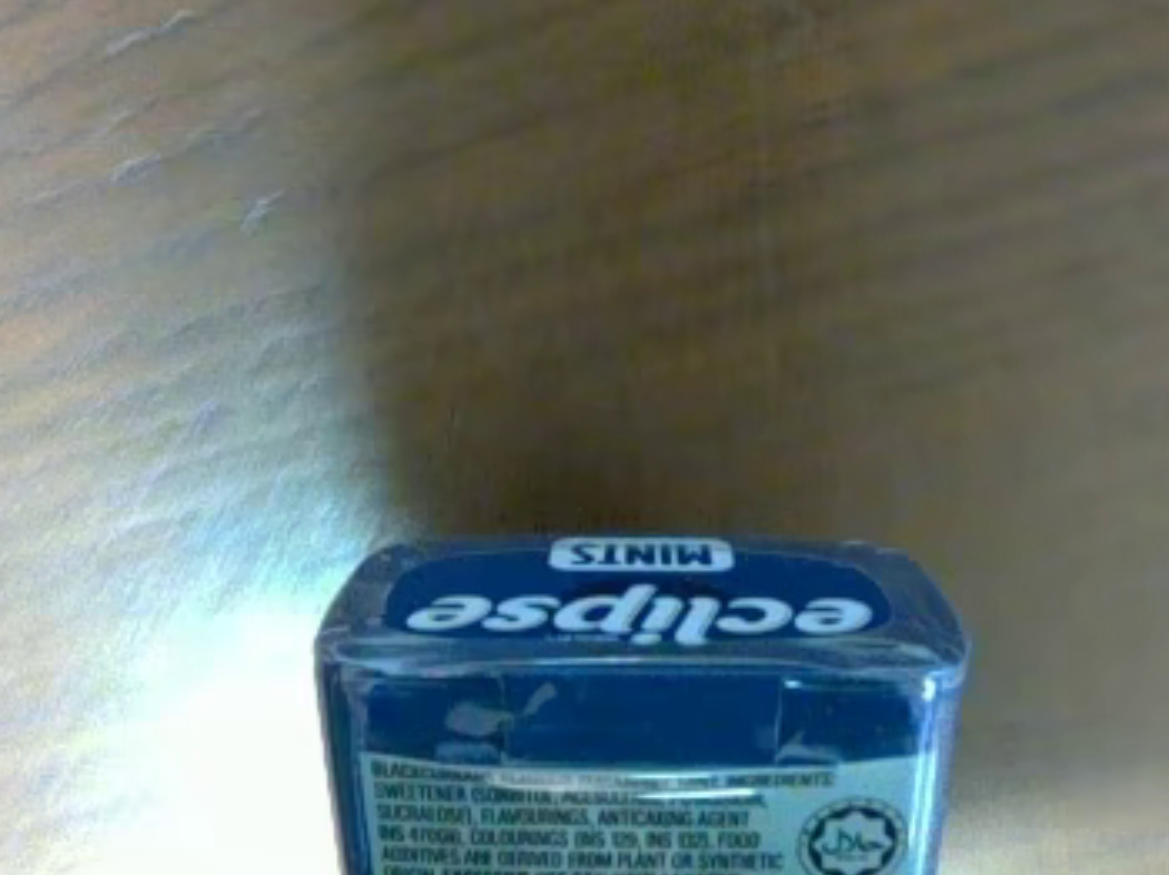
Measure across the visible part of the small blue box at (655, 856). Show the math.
Real size: about 3.7 cm
Endpoints: (342, 856), (933, 856)
Size in pixels = 933 - 342 = 591 px
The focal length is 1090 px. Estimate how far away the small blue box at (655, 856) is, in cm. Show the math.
Depth = focal length * real size / size in pixels = 1090 * 3.7 / 591 = 6.8 cm
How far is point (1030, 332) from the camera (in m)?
0.085
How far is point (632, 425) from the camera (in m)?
0.089
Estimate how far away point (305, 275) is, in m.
0.086
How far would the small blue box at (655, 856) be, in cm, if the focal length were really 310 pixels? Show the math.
Depth = focal length * real size / size in pixels = 310 * 3.7 / 591 = 1.9 cm
